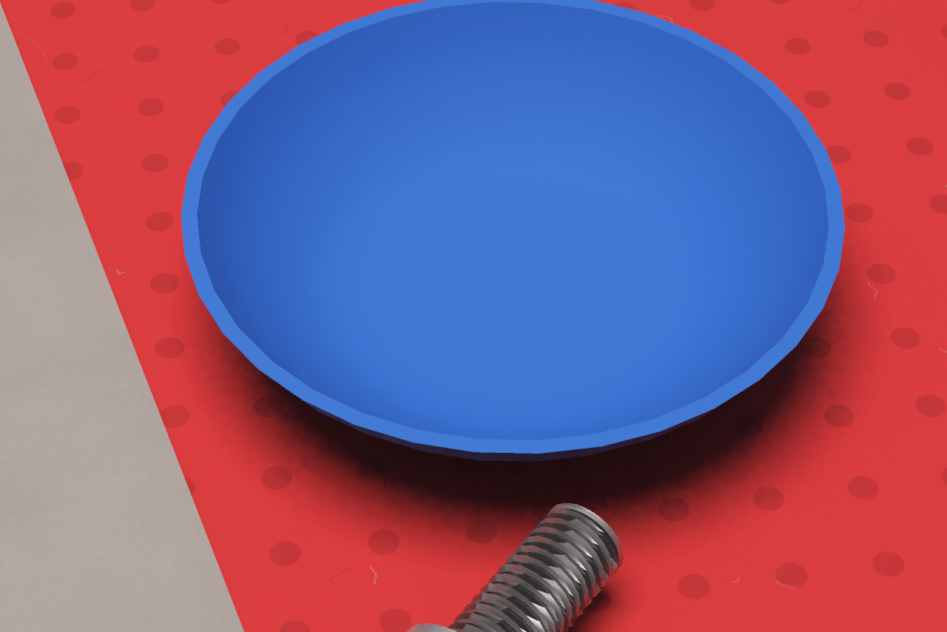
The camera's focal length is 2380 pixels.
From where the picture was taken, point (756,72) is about 0.47 meters away.
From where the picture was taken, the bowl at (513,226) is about 0.48 meters away.
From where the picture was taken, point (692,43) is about 0.48 meters away.
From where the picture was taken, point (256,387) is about 0.45 meters away.
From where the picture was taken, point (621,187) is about 0.48 meters away.
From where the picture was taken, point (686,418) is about 0.41 meters away.
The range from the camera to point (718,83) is 0.48 meters.
